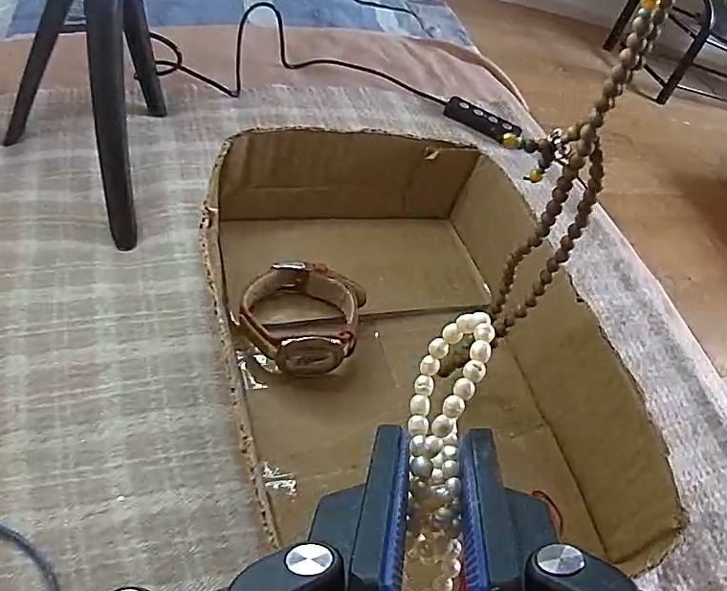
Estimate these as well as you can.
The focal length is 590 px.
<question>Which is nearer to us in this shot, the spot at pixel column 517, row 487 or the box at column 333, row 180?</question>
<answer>spot at pixel column 517, row 487</answer>
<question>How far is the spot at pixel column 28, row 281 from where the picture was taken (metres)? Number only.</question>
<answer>0.285</answer>
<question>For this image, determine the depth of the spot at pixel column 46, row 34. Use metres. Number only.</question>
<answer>0.288</answer>
